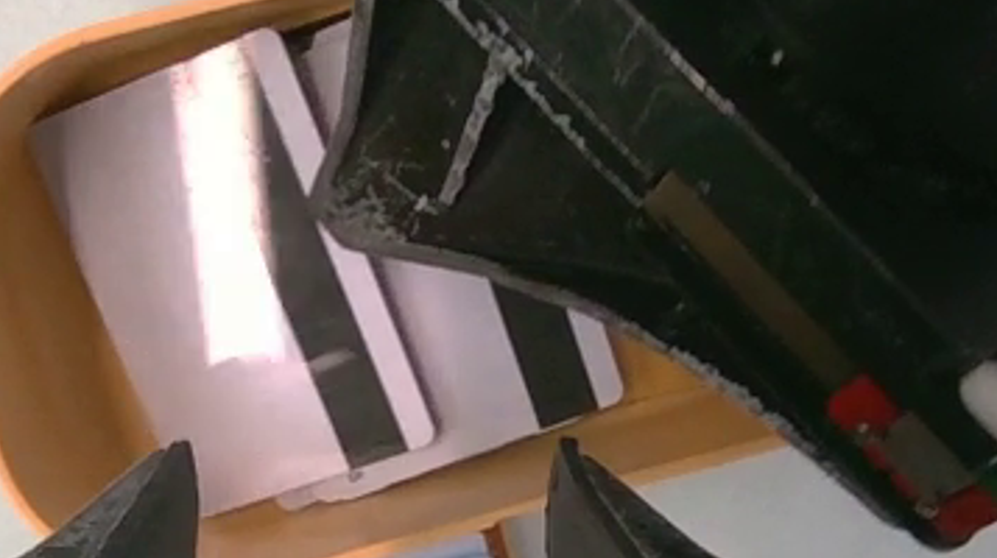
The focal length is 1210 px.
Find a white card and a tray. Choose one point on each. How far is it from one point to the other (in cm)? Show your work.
White card: at (244, 311), depth ≈ 24.0 cm
Tray: at (62, 425), depth ≈ 23.7 cm
Offset in the image plane ≈ 4.2 cm
Depth offset = 24.0 − 23.7 = 0.3 cm
Distance = √(offset in the image plane² + depth offset²) = √(4.2² + 0.3²) = 4.2 cm
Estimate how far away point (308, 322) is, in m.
0.24
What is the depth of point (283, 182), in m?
0.23
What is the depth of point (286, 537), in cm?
24.0
